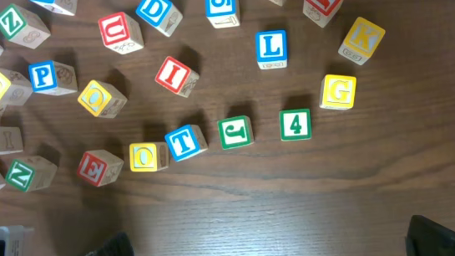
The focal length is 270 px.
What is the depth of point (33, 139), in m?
0.330
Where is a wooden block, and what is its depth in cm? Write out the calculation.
Pixel: (32, 171)
Endpoints: (22, 191), (39, 156)
Apparent span = √((39 − 22)² + (191 − 156)²) = 39 px
True span ≈ 4.2 cm
Distance = focal length × true span ÷ apparent span = 270 × 4.2 ÷ 39 = 29.1 cm
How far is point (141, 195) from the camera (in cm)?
32.1
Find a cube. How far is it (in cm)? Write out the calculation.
Pixel: (101, 99)
Endpoints: (92, 113), (113, 86)
Apparent span = √((113 − 92)² + (113 − 86)²) = 34 px
True span ≈ 3.7 cm
Distance = focal length × true span ÷ apparent span = 270 × 3.7 ÷ 34 = 29.4 cm
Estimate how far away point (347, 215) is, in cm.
30.0
